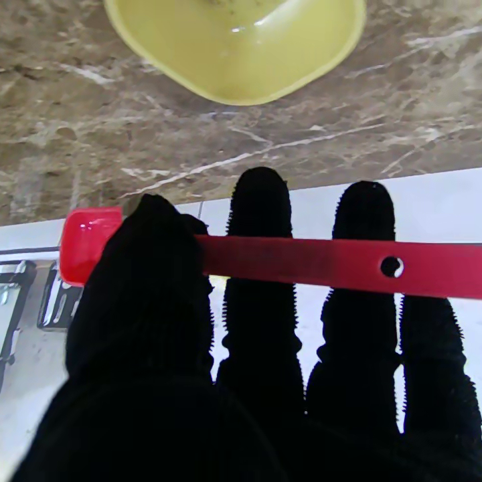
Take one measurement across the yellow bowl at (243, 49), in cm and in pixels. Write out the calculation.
Physical size ~ 10.0 cm
Edges: (136, 52), (349, 52)
Apparent size = 349 - 136 = 213 px
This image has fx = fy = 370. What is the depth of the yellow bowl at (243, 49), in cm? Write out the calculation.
Depth = focal length * physical size / apparent size = 370 * 10.0 / 213 = 17.4 cm
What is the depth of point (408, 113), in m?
0.26
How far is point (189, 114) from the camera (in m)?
0.28
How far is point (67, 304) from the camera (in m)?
0.56
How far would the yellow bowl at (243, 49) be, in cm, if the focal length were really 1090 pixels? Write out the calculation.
Depth = focal length * physical size / apparent size = 1090 * 10.0 / 213 = 51.2 cm
